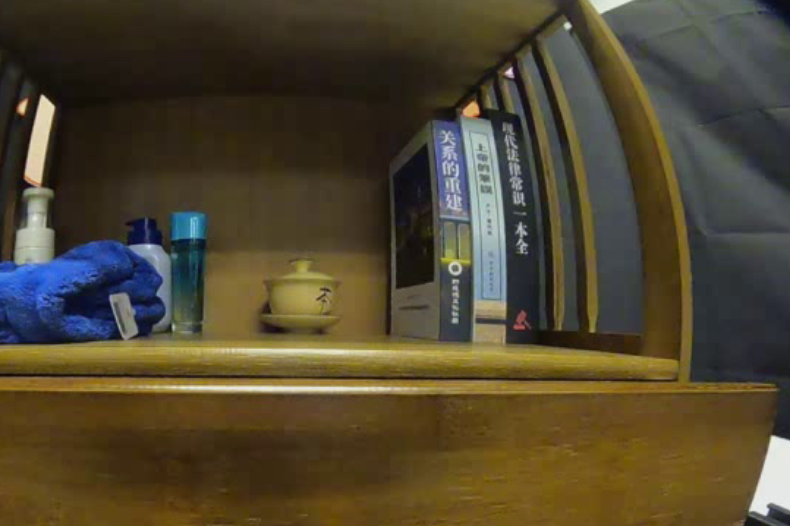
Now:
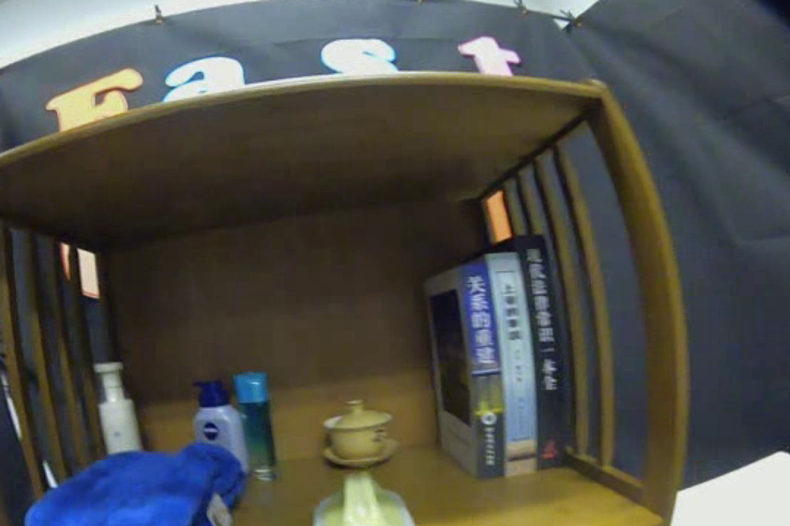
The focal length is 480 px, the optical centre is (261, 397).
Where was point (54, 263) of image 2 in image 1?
[14, 95]
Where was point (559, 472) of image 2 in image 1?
[531, 345]
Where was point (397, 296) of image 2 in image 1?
[362, 182]
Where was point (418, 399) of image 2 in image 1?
[371, 281]
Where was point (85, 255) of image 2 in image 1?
[46, 104]
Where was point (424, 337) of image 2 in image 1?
[383, 221]
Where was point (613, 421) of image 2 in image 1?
[596, 278]
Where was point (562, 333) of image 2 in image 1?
[536, 205]
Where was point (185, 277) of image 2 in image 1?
[142, 136]
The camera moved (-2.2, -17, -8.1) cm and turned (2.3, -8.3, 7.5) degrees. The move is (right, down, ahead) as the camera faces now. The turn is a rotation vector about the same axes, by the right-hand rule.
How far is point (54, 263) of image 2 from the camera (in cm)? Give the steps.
Match in image 1: (14, 95)
Lens distortion: too large to triangulate
Depth by eye ≈ 52.9 cm
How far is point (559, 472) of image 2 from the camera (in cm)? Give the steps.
Match in image 1: (531, 345)
Lens distortion: too large to triangulate
Depth by eye ≈ 44.2 cm
